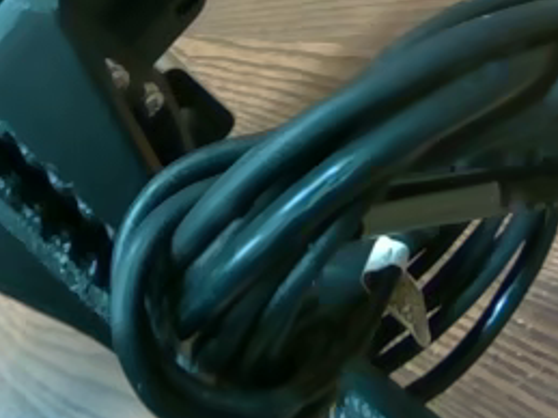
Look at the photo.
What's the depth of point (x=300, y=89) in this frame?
Around 13.4 inches.
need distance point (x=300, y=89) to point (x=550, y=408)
Around 7.1 inches.
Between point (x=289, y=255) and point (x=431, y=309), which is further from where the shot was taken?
Point (x=431, y=309).
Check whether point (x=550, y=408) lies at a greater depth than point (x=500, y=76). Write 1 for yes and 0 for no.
1
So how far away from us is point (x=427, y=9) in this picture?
Around 12.1 inches.
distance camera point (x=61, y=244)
Around 4.3 inches.
